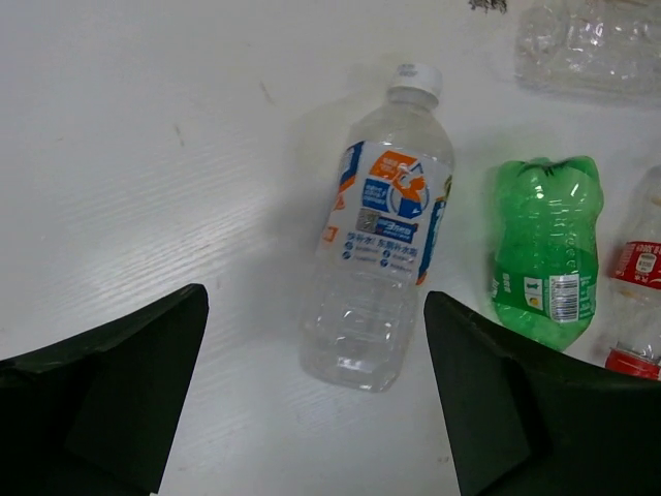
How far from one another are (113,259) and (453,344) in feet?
0.761

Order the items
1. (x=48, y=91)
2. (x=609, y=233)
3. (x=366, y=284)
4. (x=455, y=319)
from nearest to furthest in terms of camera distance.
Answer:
(x=455, y=319)
(x=366, y=284)
(x=48, y=91)
(x=609, y=233)

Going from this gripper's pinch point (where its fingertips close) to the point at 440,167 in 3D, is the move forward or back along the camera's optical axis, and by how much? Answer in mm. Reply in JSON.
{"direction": "forward", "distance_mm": 77}

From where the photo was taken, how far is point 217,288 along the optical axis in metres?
0.273

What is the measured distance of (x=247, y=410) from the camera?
28.0cm

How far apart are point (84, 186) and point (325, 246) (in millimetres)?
162

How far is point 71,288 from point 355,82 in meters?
0.233

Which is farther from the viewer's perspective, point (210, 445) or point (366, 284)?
point (210, 445)

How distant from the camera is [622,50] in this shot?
300 mm

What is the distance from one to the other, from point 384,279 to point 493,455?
142 millimetres

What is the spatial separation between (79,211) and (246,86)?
5.33 inches

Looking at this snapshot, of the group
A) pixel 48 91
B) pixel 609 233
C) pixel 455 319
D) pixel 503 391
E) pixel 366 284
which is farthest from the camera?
pixel 609 233

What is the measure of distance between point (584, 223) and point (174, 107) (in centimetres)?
26.7

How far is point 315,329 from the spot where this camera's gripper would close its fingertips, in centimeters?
11.6

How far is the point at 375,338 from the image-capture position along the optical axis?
0.245m

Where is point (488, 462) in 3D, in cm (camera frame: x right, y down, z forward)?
(3.5, 4.7, 9.0)

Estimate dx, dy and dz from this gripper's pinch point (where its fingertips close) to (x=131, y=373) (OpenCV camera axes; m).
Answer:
(-0.041, 0.012, -0.054)

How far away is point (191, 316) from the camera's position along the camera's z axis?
135 millimetres

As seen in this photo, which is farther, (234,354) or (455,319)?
(234,354)

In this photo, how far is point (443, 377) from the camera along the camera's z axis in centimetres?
12.4

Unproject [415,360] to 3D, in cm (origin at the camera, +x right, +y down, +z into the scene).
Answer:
(6.2, 7.9, 29.5)

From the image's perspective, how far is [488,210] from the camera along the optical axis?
296 millimetres

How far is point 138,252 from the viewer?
0.869 ft

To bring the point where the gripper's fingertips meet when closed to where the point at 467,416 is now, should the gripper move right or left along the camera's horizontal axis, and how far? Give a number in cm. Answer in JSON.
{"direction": "right", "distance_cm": 4.1}

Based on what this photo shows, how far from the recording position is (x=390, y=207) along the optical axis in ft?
0.729

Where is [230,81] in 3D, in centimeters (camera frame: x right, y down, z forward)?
(-6.6, -11.3, 26.7)
